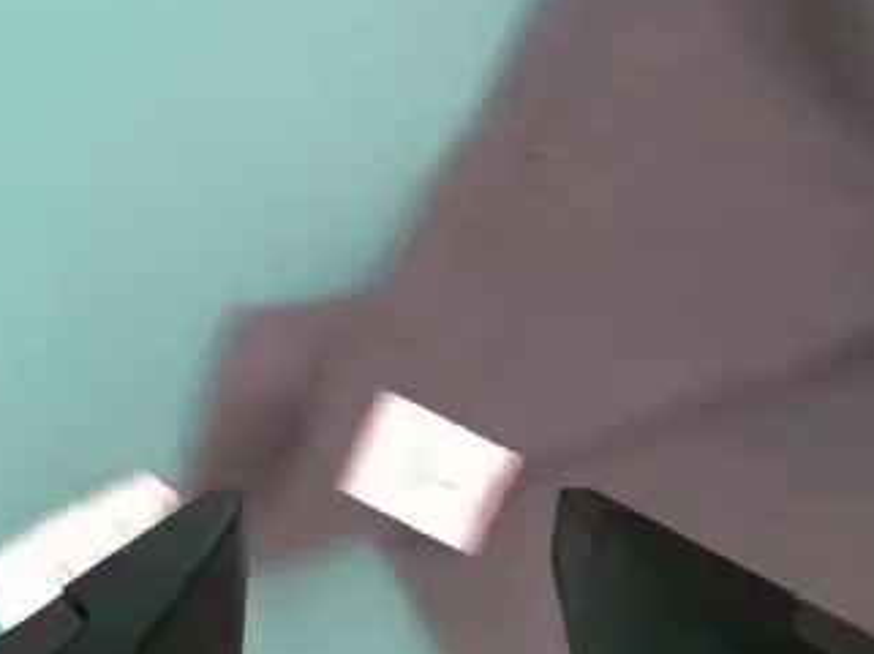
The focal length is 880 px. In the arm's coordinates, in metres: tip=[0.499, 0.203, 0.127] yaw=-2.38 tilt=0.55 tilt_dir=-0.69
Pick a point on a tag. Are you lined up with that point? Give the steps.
Tag: pixel (431, 464)
Going straight down, the gripper lands at: (388, 531)
Error right in the picture ≈ 0.011 m
Error up in the picture ≈ 0.017 m
Picture right, in the arm's axes = (cos(yaw), sin(yaw)) = (cos(-2.38), sin(-2.38)) = (-0.724, -0.690)
Picture up, in the arm's axes = (-sin(yaw), cos(yaw)) = (0.690, -0.724)
Move = error right × picture right + error up × picture up = 0.011 × (-0.724, -0.690) + 0.017 × (0.690, -0.724) = (0.004, -0.020) m
Target = tip + move = (0.499, 0.203) + (0.004, -0.020) = (0.503, 0.183) m
Length of the move = √(0.004² + (-0.020)²) = 0.02040 m
Lined up (within 0.02 m)? 0.02040 ≥ 0.02, so no
